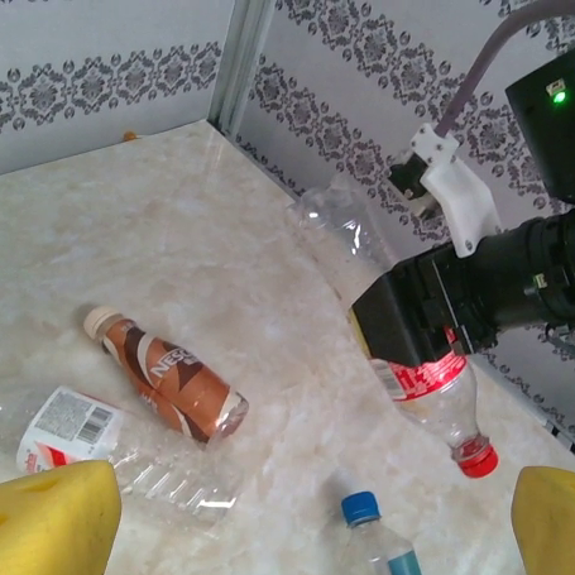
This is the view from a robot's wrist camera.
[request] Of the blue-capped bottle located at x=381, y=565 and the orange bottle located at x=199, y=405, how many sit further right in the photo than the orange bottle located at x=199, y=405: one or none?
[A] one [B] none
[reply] [A]
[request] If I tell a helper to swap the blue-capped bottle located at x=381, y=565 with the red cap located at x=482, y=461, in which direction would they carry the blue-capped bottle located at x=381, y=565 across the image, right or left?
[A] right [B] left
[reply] [A]
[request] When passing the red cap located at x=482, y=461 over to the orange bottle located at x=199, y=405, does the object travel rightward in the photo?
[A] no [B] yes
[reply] [A]
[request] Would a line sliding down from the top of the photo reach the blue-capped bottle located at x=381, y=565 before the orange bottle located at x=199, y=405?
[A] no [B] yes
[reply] [A]
